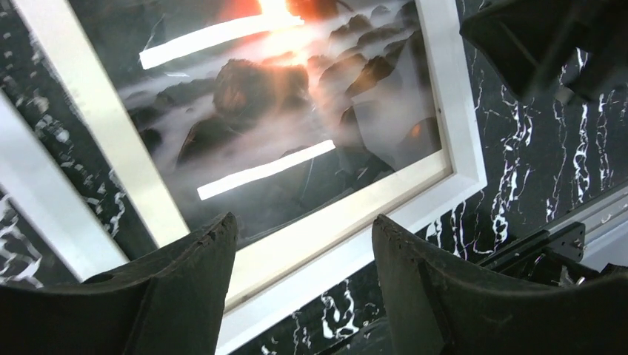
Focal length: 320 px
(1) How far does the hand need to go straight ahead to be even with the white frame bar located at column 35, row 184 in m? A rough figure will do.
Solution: 0.04 m
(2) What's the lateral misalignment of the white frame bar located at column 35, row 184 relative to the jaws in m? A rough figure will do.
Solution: left: 0.17 m
